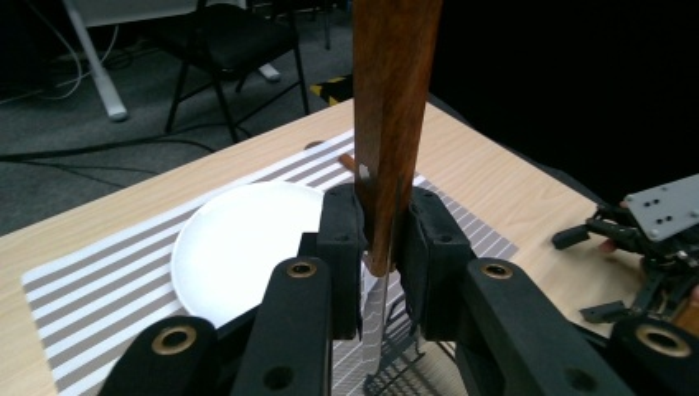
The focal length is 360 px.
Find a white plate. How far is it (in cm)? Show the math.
Pixel: (239, 236)
Edges: (187, 308), (286, 182)
Span in the image = sqrt((286 - 187)^2 + (308 - 182)^2) = 160 px
Real span ≈ 18.2 cm
Depth = focal length * real span / span in the image = 360 * 18.2 / 160 = 41.0 cm
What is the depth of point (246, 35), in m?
1.258
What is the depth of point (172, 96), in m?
1.704
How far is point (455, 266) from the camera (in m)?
0.077
